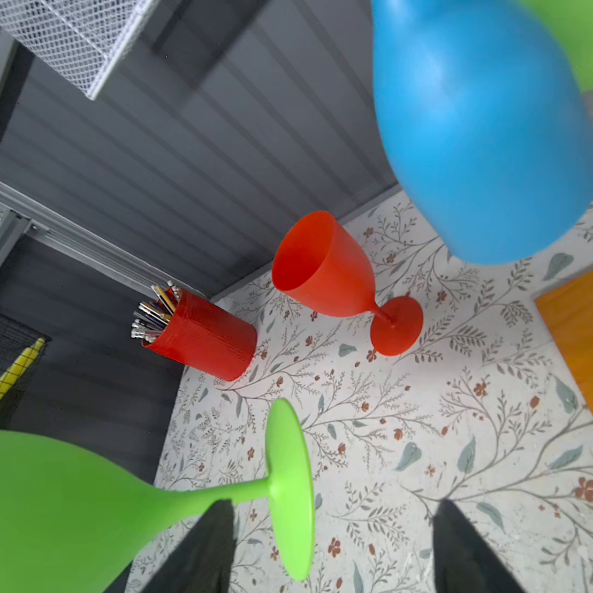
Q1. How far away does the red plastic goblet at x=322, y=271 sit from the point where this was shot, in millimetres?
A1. 310 mm.

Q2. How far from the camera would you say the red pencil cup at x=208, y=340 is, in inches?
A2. Approximately 22.6 in.

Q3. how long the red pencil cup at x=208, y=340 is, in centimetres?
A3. Maybe 14.7 cm.

